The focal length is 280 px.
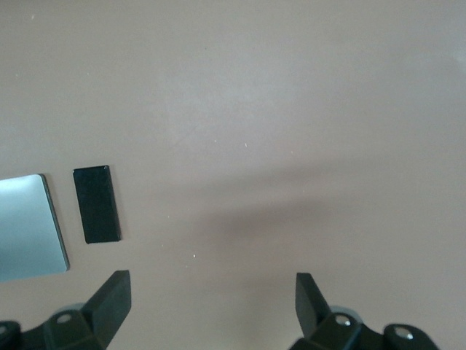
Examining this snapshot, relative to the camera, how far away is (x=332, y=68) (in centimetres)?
51.8

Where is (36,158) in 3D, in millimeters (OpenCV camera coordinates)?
(-402, -37, 564)

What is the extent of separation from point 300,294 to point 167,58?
1.642 feet

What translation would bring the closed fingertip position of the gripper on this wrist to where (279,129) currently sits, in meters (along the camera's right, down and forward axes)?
(0.097, -0.147, 0.375)

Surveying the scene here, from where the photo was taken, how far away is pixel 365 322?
596mm

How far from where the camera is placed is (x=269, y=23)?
1.672ft

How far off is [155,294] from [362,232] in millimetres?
452

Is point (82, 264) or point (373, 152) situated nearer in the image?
point (373, 152)

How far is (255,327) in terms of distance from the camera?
60.7 cm

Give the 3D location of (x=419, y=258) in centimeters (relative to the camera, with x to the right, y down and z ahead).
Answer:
(37.6, 16.8, 57.0)

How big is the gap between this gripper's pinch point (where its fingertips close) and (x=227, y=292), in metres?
0.47

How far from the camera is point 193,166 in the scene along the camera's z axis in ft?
1.82

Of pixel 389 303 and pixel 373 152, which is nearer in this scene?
pixel 373 152

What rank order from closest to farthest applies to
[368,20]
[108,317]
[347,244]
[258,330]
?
1. [108,317]
2. [368,20]
3. [347,244]
4. [258,330]

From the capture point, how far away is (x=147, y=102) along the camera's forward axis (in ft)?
1.77

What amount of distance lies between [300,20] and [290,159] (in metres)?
0.25

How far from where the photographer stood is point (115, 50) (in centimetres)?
52.6

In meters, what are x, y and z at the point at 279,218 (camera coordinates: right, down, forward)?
(0.090, 0.085, 0.566)

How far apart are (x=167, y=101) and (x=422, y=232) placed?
567 millimetres

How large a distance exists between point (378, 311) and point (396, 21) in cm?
57.2

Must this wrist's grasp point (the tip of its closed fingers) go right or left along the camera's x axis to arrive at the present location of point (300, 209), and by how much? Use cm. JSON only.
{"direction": "right", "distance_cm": 14.1}

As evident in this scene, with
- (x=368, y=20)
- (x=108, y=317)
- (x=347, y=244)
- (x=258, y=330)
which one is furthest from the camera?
(x=258, y=330)

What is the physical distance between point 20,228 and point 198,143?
16.23 inches

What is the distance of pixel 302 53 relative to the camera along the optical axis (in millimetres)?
516

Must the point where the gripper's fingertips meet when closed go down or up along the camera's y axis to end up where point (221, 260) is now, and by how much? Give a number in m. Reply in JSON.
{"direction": "down", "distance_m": 0.116}

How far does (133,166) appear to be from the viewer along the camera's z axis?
1.837 ft

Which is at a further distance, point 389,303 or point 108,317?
point 389,303
